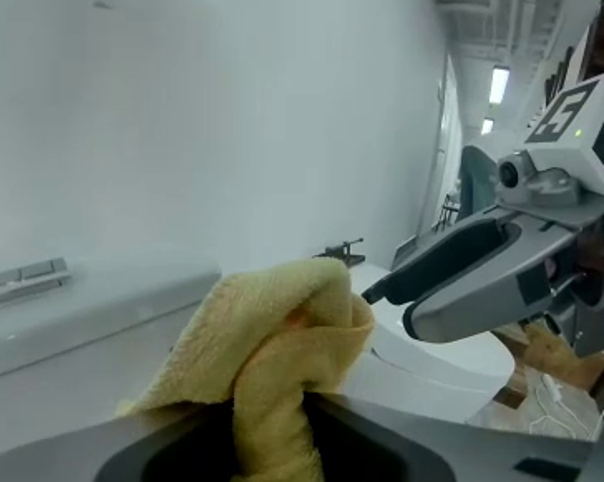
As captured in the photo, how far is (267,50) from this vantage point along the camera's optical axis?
475 millimetres

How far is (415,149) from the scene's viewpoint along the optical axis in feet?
5.71

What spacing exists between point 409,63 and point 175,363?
1.71 metres

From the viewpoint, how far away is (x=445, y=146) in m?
2.75

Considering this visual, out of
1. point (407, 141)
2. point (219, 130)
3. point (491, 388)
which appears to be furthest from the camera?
point (407, 141)

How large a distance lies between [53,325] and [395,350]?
2.239ft

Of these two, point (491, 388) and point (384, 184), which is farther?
point (384, 184)

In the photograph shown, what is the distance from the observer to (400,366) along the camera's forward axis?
601mm

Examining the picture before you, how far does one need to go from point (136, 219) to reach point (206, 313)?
362mm

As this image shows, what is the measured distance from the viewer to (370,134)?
1015mm

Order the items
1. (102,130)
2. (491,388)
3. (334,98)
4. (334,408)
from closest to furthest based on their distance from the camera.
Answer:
(334,408), (102,130), (491,388), (334,98)

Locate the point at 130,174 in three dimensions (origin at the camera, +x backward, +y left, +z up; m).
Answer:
(-0.322, 0.251, 0.106)

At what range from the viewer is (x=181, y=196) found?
407mm

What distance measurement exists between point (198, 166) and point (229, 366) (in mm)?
421

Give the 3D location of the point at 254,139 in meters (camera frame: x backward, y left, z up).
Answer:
(-0.516, 0.096, 0.217)

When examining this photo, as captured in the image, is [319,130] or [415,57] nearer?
[319,130]

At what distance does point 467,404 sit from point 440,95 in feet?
8.32

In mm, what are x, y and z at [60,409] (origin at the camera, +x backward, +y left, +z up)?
(-113, 184, -126)

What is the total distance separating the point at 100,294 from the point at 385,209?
1.46 metres

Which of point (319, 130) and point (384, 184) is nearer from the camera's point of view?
point (319, 130)

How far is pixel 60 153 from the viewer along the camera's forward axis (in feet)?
0.76

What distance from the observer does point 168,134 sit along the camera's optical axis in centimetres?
35.7

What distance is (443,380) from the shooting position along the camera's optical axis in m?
0.56
